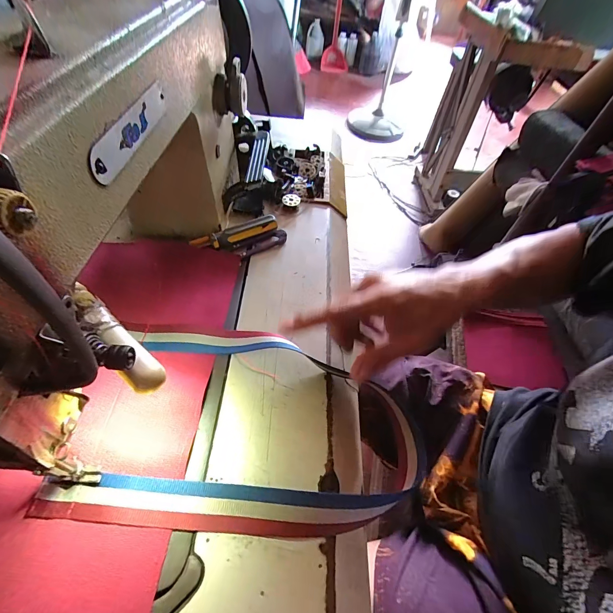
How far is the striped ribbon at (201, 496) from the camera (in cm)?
26.1
